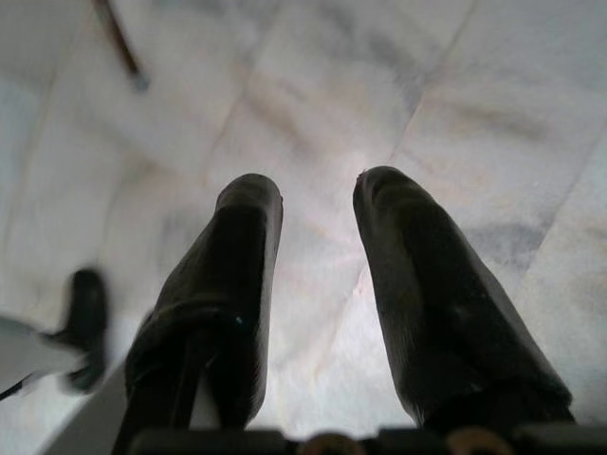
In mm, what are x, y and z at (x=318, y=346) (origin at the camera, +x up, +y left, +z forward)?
(-215, -26, 674)

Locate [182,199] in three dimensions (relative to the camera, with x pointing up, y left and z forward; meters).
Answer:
(0.039, 0.200, 0.640)

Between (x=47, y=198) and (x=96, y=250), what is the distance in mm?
114

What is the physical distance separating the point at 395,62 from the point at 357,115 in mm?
115

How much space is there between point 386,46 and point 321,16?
0.123m

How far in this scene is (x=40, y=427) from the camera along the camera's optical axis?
25.94 inches

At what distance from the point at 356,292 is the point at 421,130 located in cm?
30.3

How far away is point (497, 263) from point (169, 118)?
0.621 metres

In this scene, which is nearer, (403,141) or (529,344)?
(529,344)

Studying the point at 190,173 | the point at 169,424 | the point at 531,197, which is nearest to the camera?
the point at 169,424

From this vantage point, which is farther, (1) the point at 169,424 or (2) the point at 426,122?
(2) the point at 426,122

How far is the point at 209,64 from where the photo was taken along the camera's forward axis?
0.640 metres

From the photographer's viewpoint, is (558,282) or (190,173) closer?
(190,173)

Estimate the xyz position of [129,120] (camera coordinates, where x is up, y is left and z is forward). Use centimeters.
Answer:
(16.8, 28.4, 63.2)

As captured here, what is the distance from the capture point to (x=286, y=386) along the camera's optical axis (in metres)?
0.673

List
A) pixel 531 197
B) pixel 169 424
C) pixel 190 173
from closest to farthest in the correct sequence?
pixel 169 424 < pixel 190 173 < pixel 531 197

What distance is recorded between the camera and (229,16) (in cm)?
64.2

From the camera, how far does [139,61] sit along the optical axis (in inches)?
24.81

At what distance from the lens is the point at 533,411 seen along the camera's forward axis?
0.070 m

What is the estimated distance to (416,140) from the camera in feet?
2.189

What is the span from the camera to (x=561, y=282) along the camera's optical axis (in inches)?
27.61

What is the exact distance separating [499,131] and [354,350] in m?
0.463

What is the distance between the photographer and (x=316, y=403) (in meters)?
0.679
